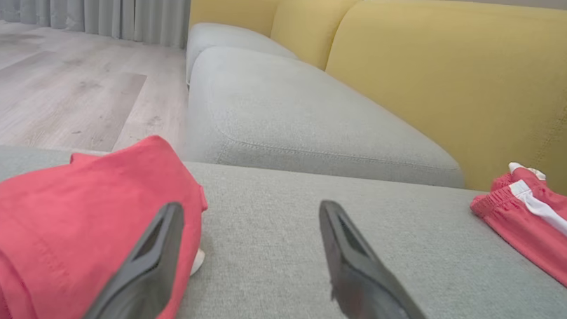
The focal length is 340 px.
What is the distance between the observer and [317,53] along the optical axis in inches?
68.00

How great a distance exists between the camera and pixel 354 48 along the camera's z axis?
1426 mm

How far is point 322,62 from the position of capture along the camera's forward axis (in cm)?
170.0

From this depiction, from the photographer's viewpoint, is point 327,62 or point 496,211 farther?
point 327,62

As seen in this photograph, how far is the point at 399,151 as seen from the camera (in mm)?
703

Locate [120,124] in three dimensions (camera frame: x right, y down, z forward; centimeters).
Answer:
(-66.4, -14.4, 135.1)

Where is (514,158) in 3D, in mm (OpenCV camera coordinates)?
(460, -1, 721)

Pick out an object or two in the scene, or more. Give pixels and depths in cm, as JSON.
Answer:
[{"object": "yellow backrest", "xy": [502, 93], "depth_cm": 77.1}, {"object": "plain red garment", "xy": [31, 247], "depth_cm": 13.5}]

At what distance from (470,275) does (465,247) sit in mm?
46

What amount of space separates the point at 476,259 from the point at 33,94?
69.33 inches

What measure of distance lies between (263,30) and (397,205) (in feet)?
8.431

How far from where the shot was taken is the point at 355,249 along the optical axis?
0.294 feet

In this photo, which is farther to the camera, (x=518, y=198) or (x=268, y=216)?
(x=518, y=198)

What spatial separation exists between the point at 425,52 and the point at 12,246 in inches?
42.53

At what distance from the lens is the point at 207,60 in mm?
1228

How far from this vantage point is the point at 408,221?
35.2 cm

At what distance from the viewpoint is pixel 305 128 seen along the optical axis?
26.41 inches
